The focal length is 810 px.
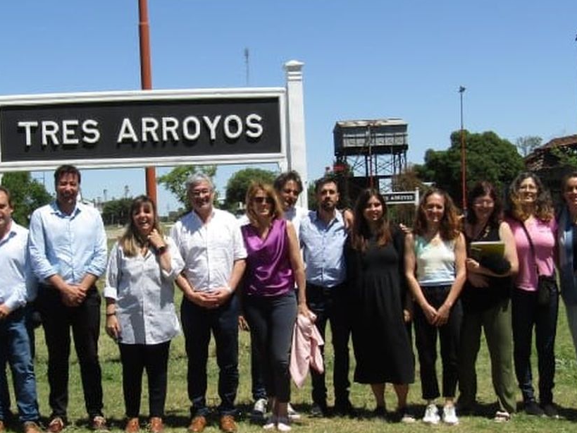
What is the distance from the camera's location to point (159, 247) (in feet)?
18.6

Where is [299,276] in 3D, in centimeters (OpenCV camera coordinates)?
(8, 43, 588)

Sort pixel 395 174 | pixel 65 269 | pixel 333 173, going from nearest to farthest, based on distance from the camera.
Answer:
pixel 65 269 → pixel 333 173 → pixel 395 174

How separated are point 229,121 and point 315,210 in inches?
49.6

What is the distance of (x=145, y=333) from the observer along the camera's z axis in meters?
5.66

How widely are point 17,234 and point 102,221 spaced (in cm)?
62

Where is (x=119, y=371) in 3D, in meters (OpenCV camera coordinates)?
(-1.79, 1.65, 8.48)

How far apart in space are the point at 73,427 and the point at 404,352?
2.48m

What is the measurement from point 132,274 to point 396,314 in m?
1.96

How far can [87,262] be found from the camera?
5728mm

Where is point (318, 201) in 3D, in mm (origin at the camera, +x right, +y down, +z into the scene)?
(222, -113, 6149)

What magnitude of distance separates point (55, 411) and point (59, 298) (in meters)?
0.84

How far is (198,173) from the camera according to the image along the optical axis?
615 cm

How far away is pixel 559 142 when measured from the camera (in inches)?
2762

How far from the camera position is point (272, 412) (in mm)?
6063

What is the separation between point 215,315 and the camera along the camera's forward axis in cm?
577

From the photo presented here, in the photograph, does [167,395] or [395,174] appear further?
[395,174]

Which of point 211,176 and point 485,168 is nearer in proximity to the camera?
point 211,176

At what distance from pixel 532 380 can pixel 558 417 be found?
71 centimetres

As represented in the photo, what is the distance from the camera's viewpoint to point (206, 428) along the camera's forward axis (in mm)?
5833

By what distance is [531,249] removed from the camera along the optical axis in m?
6.36

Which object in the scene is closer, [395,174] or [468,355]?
[468,355]

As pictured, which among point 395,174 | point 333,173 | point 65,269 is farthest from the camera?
point 395,174
